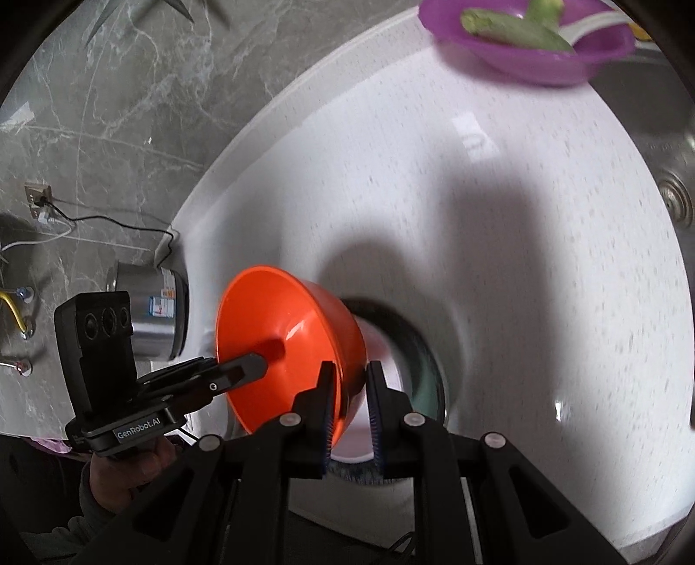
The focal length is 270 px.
Of point (414, 188) and point (517, 153), which lies nearer to the camera?
Point (517, 153).
Point (558, 281) and point (233, 131): which is further from the camera?
Point (233, 131).
What depth does the camera see point (210, 206) at?
51.7 cm.
